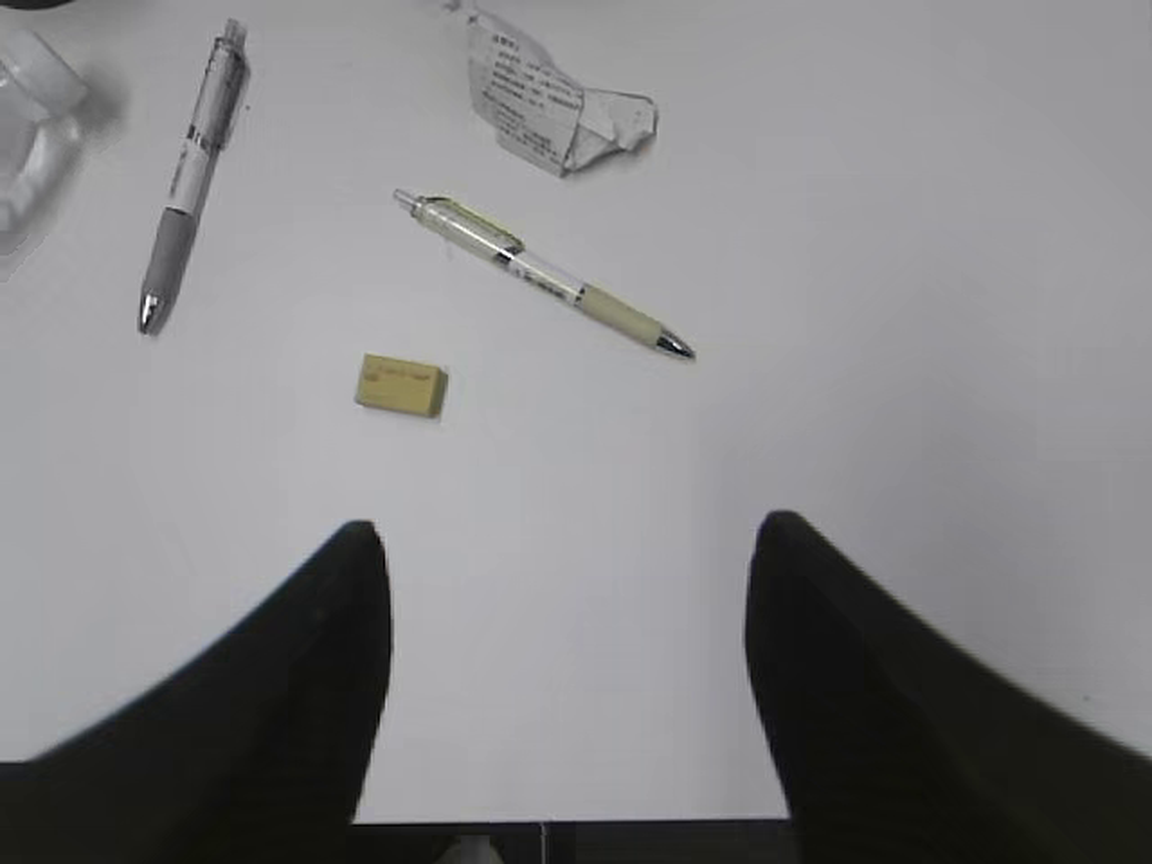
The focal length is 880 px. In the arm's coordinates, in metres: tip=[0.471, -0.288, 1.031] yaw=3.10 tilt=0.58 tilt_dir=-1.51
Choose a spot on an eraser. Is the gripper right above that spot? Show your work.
Eraser: at (393, 386)
Going straight down, the gripper lands at: (596, 546)
Gap right in the picture: about -0.084 m
Gap up in the picture: about 0.067 m
Picture right, in the arm's axes = (cos(yaw), sin(yaw)) = (cos(3.10), sin(3.10)) = (-0.999, 0.042)
Picture up, in the arm's axes = (-sin(yaw), cos(yaw)) = (-0.042, -0.999)
Move = gap right * picture right + gap up * picture up = -0.084 * (-0.999, 0.042) + 0.067 * (-0.042, -0.999) = (0.081, -0.070) m
Target = tip + move = (0.471, -0.288) + (0.081, -0.070) = (0.552, -0.358) m
Length of the move = sqrt(0.081^2 + (-0.070)^2) = 0.107 m
Lined up (within 0.02 m)? 0.107 >= 0.02, so no
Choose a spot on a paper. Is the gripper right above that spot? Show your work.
Paper: at (558, 125)
Going straight down, the gripper lands at: (596, 546)
Gap right in the picture: about -0.013 m
Gap up in the picture: about 0.175 m
Picture right, in the arm's axes = (cos(yaw), sin(yaw)) = (cos(3.10), sin(3.10)) = (-0.999, 0.042)
Picture up, in the arm's axes = (-sin(yaw), cos(yaw)) = (-0.042, -0.999)
Move = gap right * picture right + gap up * picture up = -0.013 * (-0.999, 0.042) + 0.175 * (-0.042, -0.999) = (0.006, -0.175) m
Target = tip + move = (0.471, -0.288) + (0.006, -0.175) = (0.477, -0.463) m
Length of the move = sqrt(0.006^2 + (-0.175)^2) = 0.175 m
Lined up (within 0.02 m)? 0.175 >= 0.02, so no
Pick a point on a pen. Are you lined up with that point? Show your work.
Pen: at (461, 225)
Going straight down, the gripper lands at: (596, 546)
Gap right in the picture: about -0.057 m
Gap up in the picture: about 0.136 m
Picture right, in the arm's axes = (cos(yaw), sin(yaw)) = (cos(3.10), sin(3.10)) = (-0.999, 0.042)
Picture up, in the arm's axes = (-sin(yaw), cos(yaw)) = (-0.042, -0.999)
Move = gap right * picture right + gap up * picture up = -0.057 * (-0.999, 0.042) + 0.136 * (-0.042, -0.999) = (0.051, -0.138) m
Target = tip + move = (0.471, -0.288) + (0.051, -0.138) = (0.522, -0.426) m
Length of the move = sqrt(0.051^2 + (-0.138)^2) = 0.147 m
Lined up (within 0.02 m)? 0.147 >= 0.02, so no
